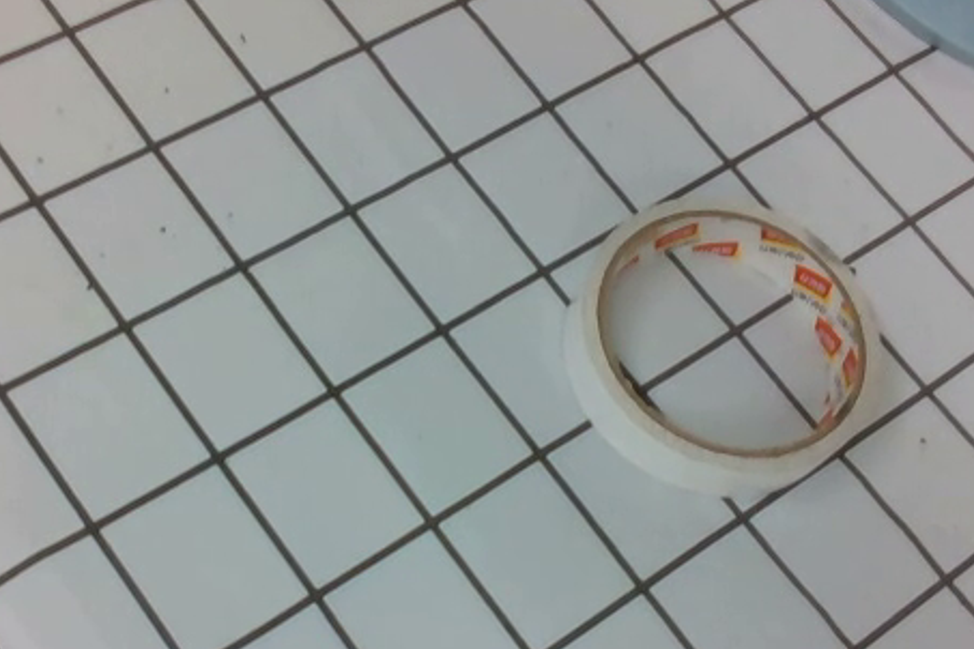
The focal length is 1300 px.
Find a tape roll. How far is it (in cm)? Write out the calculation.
Pixel: (751, 237)
Endpoints: (606, 243), (835, 452)
Span in the image = sqrt((835 - 606)**2 + (452 - 243)**2) = 310 px
Real span ~ 8.8 cm
Depth = focal length * real span / span in the image = 1300 * 8.8 / 310 = 36.9 cm
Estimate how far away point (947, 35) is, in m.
0.449
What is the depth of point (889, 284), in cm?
41.4
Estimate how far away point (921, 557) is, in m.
0.381
